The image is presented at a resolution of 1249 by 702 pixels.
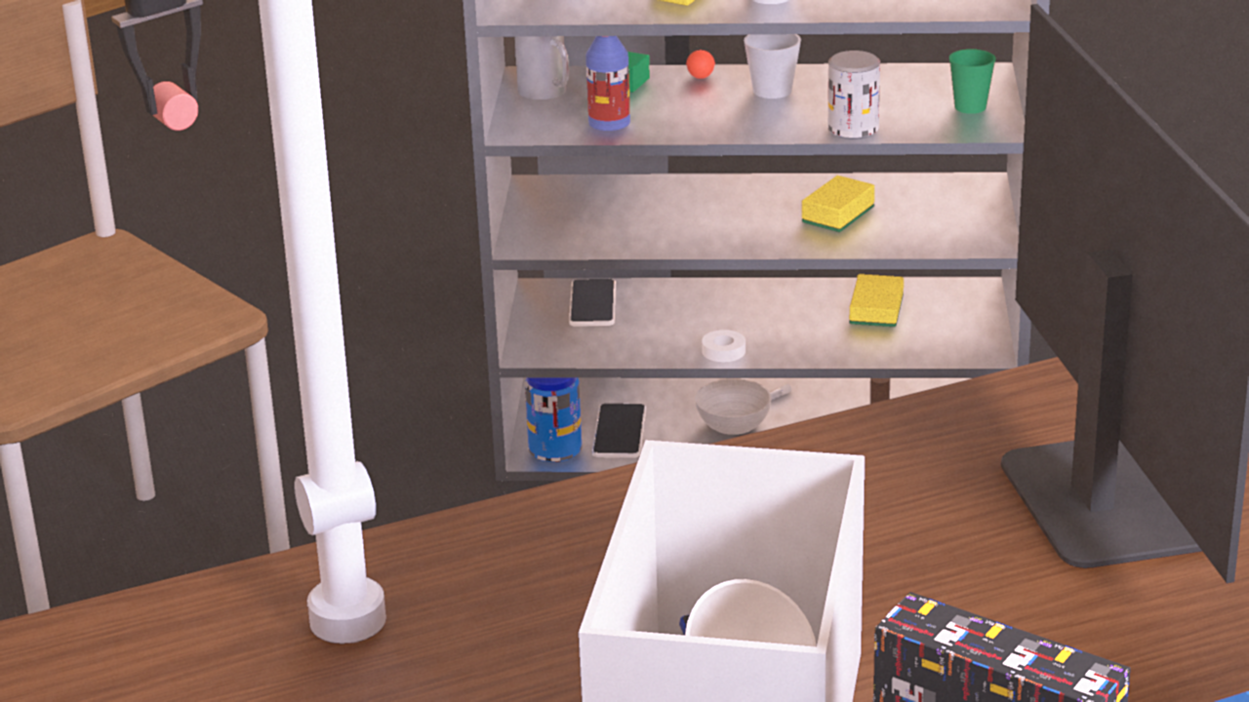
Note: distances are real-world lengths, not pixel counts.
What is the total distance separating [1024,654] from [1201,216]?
52.0 cm

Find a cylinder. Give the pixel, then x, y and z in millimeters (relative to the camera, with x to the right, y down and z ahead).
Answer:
(175, 106), at (-468, -255, 2539)

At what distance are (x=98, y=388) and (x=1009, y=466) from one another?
125.8 centimetres

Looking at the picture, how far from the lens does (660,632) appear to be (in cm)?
232.2

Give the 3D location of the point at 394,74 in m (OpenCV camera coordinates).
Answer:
(-0.495, -0.596, 5.250)

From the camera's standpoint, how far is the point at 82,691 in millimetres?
2287

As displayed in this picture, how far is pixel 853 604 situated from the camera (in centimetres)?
217.8

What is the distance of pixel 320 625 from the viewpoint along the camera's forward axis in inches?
91.88

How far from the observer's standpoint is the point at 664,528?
7.421 ft

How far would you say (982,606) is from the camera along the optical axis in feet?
7.740

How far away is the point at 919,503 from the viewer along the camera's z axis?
2522 millimetres

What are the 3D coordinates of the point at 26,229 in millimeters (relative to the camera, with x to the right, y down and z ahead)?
(-1140, -232, 4645)

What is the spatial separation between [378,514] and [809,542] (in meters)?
1.599

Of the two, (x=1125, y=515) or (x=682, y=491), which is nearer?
(x=682, y=491)

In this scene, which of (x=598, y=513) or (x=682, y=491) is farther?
(x=598, y=513)

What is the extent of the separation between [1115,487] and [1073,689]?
2.407 feet

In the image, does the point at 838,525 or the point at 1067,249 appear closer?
the point at 838,525

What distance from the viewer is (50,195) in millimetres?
4774
